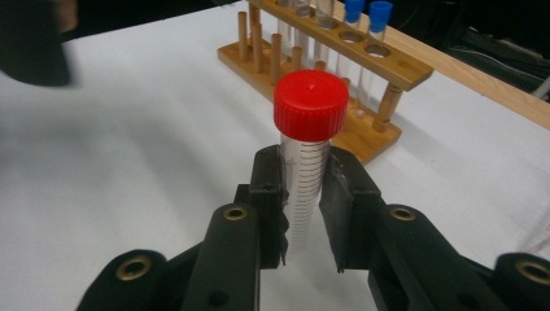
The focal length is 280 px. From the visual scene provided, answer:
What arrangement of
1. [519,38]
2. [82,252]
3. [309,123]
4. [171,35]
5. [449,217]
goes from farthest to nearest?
[519,38], [171,35], [449,217], [82,252], [309,123]

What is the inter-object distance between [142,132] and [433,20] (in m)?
1.590

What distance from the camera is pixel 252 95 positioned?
0.333m

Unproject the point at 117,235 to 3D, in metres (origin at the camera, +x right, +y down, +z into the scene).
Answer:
(-0.119, 0.061, 0.213)

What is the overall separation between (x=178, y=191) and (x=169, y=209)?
0.72 inches

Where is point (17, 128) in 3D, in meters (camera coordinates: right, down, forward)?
(-0.257, -0.026, 0.280)

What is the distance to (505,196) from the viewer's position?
0.829ft

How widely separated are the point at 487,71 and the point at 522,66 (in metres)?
0.241

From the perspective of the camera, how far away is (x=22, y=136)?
0.274 meters

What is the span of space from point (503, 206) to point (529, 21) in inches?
80.65

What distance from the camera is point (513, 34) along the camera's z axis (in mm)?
1705

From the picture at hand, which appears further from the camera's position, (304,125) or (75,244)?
(75,244)

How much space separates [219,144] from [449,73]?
364 millimetres

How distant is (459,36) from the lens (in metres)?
1.716

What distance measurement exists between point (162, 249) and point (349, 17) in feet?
0.781

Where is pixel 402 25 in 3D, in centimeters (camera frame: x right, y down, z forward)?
(63.9, -64.8, 139.6)

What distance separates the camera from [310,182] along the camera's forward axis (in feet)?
0.287

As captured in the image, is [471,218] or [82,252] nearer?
[82,252]

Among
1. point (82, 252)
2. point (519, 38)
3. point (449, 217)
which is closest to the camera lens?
point (82, 252)

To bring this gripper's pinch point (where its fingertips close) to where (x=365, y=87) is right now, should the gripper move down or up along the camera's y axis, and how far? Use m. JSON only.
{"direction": "up", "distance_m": 0.071}

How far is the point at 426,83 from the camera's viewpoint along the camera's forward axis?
36.2 centimetres

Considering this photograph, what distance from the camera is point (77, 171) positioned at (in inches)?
9.82

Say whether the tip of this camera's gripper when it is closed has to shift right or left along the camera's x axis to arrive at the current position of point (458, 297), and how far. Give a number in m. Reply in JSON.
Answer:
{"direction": "right", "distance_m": 0.022}

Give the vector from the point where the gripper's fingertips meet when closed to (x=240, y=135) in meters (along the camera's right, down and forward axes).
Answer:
(-0.043, -0.027, 0.176)

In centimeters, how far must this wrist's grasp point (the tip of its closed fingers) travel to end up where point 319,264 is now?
12.2

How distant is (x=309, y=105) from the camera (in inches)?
2.52

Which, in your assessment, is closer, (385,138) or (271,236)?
(271,236)
